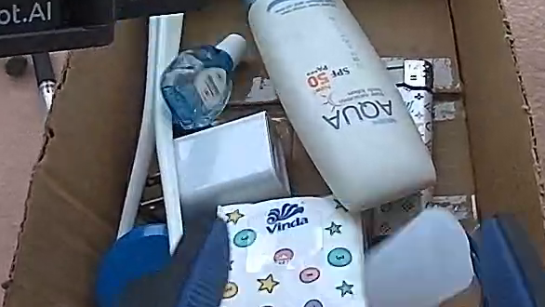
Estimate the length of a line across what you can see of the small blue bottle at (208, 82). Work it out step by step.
Physical span: about 3.0 cm
Edges: (197, 47), (219, 114)
Span in pixels = sqrt((219 - 197)^2 + (114 - 47)^2) = 71 px
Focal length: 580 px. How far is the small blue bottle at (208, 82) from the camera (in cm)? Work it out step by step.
Depth = focal length * physical span / span in pixels = 580 * 3.0 / 71 = 24.5 cm
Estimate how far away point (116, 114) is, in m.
0.244
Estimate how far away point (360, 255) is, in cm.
18.8
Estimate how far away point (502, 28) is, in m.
0.203
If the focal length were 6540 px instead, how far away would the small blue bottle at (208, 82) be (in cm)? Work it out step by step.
Depth = focal length * physical span / span in pixels = 6540 * 3.0 / 71 = 276.3 cm
